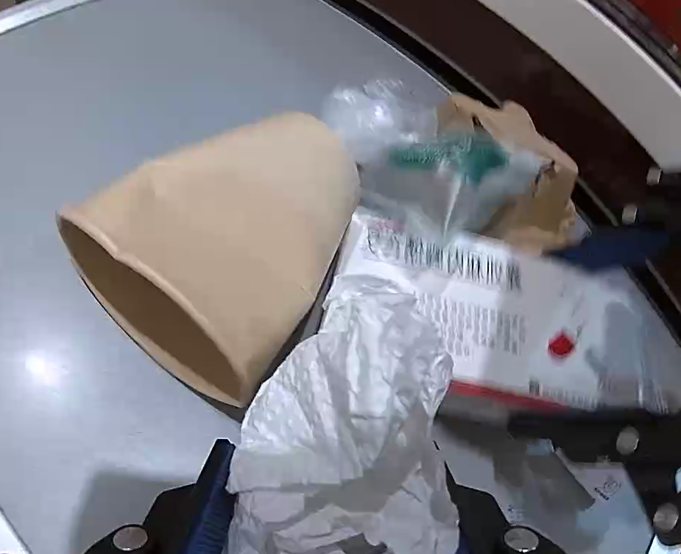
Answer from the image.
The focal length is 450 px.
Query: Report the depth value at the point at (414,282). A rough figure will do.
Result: approx. 141 mm
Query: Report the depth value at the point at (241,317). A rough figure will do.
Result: approx. 107 mm
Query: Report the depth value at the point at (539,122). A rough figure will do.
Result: approx. 256 mm
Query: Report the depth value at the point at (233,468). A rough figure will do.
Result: approx. 89 mm
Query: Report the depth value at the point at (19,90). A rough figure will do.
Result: approx. 189 mm
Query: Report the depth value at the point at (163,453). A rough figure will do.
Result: approx. 128 mm
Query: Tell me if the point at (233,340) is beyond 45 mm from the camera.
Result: yes
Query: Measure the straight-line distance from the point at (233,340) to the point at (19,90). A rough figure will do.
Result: approx. 212 mm
